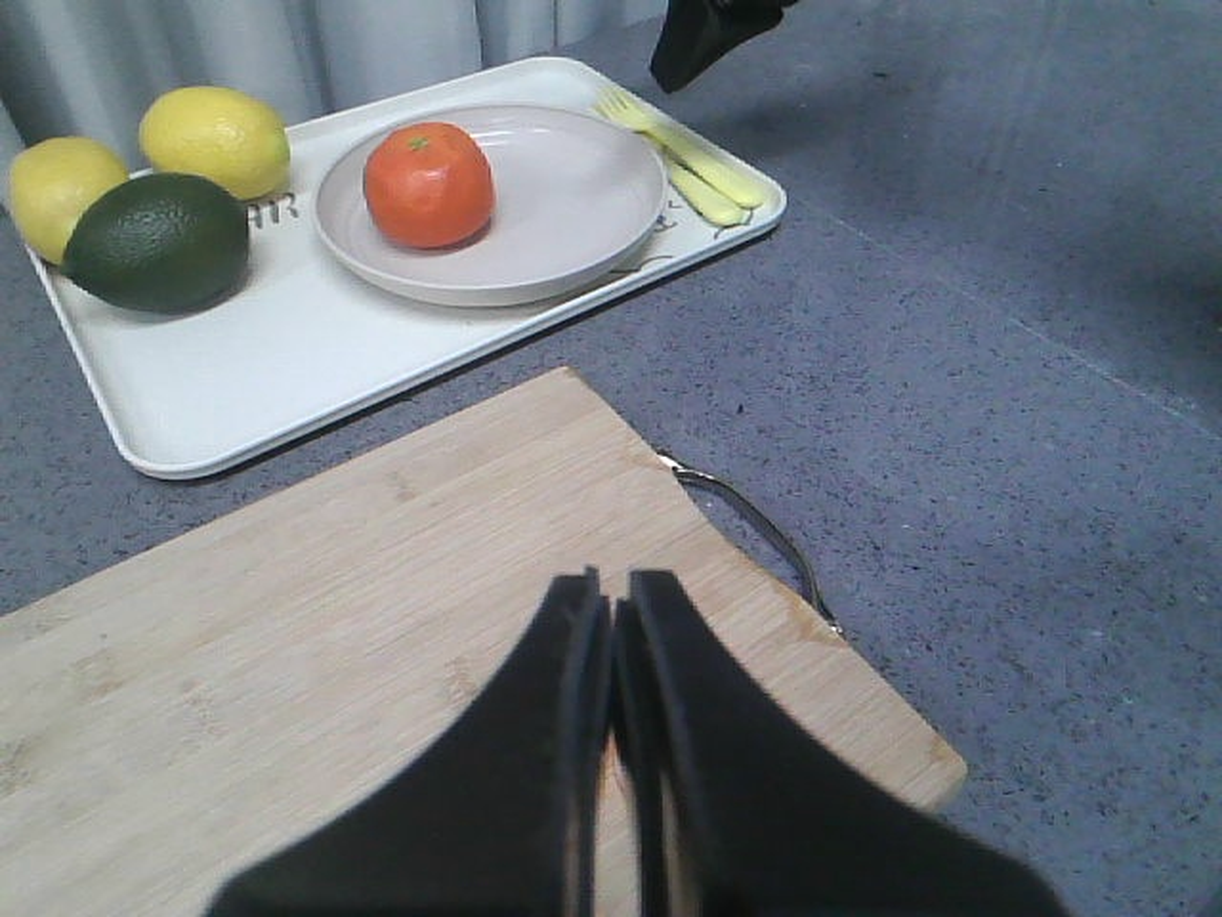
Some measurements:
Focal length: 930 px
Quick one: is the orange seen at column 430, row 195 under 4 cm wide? No.
